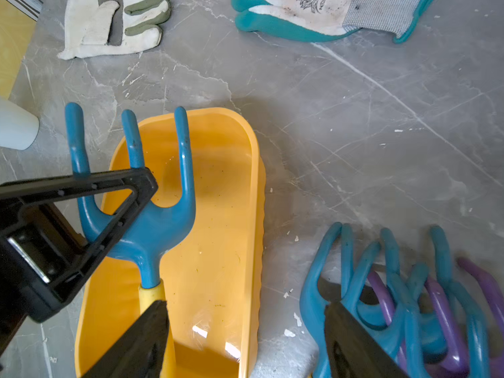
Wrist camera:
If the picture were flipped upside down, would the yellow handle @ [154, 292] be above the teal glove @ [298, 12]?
yes
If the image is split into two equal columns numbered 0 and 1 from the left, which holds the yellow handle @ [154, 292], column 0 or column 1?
column 0
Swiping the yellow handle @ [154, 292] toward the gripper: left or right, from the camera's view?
right
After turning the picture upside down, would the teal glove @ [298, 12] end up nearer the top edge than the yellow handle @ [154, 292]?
no
